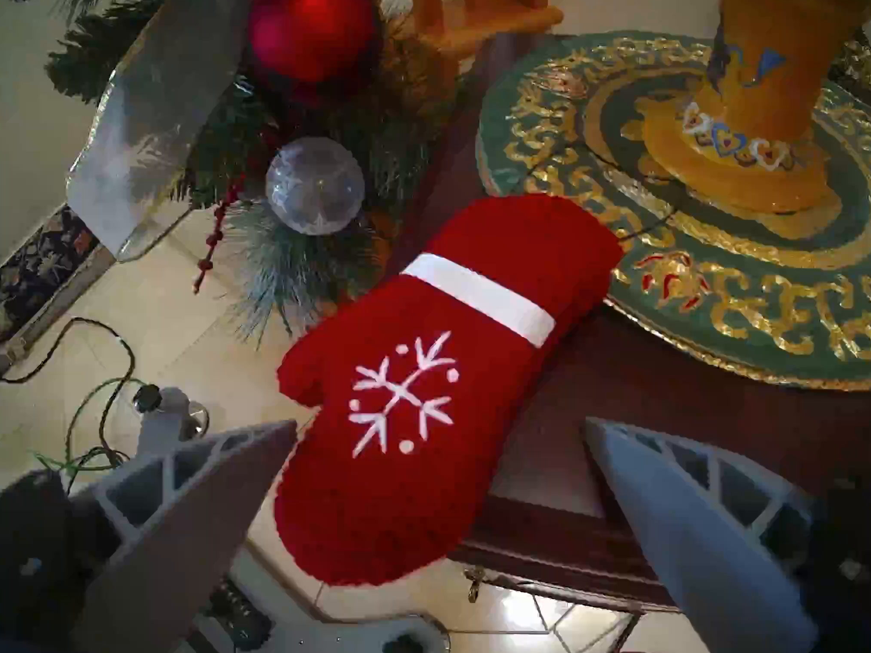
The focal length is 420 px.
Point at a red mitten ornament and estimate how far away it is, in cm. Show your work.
Position in the image: (418, 377)
Opposite edges: (303, 569), (520, 196)
Apparent span = sqrt((520 - 303)^2 + (569 - 196)^2) = 432 px
Actual span ≈ 12.3 cm
Depth = focal length * actual span / apparent span = 420 * 12.3 / 432 = 12.0 cm
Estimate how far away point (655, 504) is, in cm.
7.7
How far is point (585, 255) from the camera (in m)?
0.121
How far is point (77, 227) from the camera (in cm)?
115.7
